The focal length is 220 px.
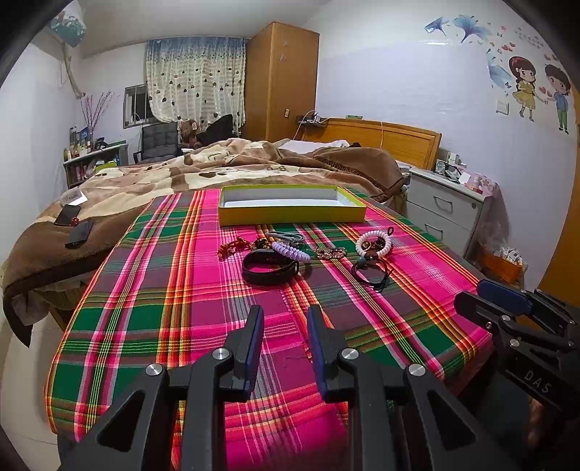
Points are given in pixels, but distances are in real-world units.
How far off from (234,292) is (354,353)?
17.5 cm

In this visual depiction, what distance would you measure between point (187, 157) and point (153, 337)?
1.380 metres

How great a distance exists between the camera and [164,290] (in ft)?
0.727

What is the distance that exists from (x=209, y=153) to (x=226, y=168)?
0.388 meters

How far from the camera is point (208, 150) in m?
1.398

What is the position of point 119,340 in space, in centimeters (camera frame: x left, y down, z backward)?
(15.6, 8.1, -15.2)

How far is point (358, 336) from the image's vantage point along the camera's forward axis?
0.613ft

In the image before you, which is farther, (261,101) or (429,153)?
(261,101)

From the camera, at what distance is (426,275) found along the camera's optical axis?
0.279 metres

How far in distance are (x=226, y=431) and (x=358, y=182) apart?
1026 mm

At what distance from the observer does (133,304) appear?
19.4cm

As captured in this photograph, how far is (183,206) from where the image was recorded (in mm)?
453

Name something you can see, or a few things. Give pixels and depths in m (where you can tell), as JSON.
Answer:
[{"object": "plaid-covered desk", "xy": [144, 308], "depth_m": 0.192}, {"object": "white coil bracelet", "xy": [373, 244]}, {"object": "black band", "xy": [268, 266]}, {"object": "lilac coil bracelet", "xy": [290, 250]}, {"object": "small gold chain", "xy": [327, 252]}, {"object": "shallow yellow tray", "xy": [290, 213], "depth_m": 0.386}]

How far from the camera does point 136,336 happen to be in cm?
16.1

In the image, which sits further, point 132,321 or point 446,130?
point 446,130

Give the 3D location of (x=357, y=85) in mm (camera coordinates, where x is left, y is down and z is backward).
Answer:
(-617, -1468, -1469)

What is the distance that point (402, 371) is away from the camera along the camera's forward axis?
6.9cm

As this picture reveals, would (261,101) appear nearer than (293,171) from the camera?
No
